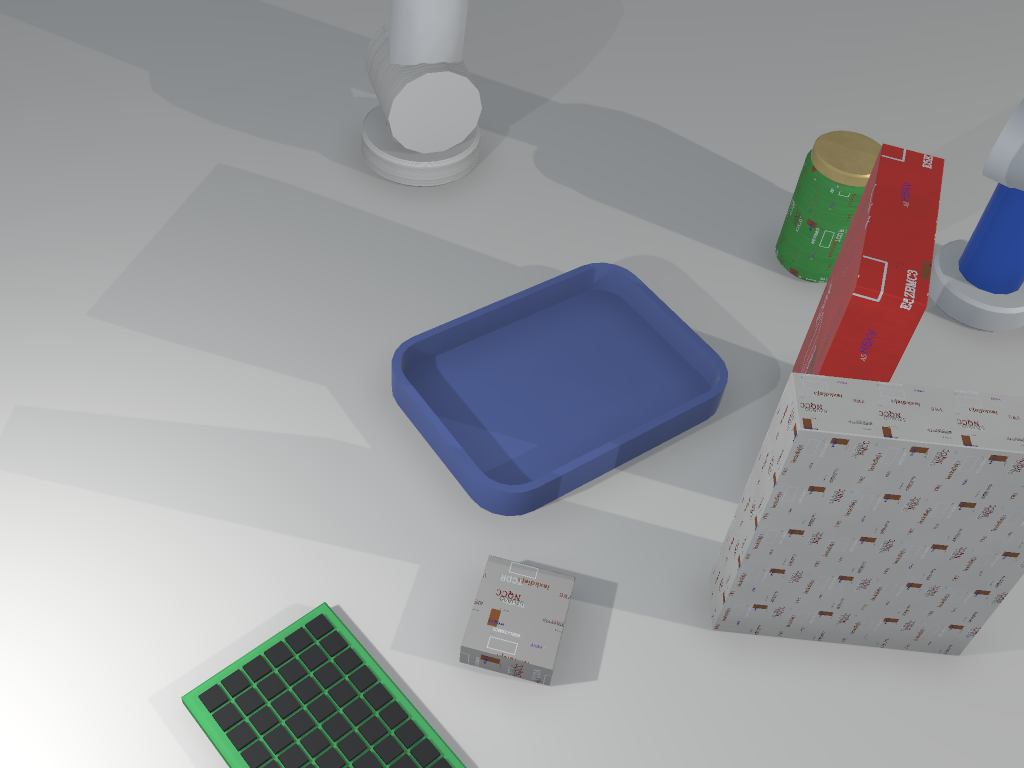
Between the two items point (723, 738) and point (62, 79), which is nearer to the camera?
point (723, 738)

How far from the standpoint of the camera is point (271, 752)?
2.643ft

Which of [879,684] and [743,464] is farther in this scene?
[743,464]

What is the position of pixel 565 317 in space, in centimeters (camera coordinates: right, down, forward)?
(5.5, -6.9, 114.5)

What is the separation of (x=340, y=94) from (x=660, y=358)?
0.558 meters

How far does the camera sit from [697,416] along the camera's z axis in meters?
1.053

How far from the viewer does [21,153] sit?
4.113ft

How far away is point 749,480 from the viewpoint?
2.769 feet

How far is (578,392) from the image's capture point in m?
1.078

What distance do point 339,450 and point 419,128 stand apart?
0.403 metres

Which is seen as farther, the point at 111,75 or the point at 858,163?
the point at 111,75

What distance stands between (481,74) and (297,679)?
34.21 inches

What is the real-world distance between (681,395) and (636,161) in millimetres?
376

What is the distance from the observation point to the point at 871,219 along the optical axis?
85.2 centimetres

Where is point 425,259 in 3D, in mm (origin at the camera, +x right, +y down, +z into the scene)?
(-93, -133, 1191)

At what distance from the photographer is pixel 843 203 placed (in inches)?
44.44

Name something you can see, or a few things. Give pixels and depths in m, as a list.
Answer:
- tray [555, 386]: 1.080 m
- jar [825, 203]: 1.137 m

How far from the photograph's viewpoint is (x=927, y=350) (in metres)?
1.161
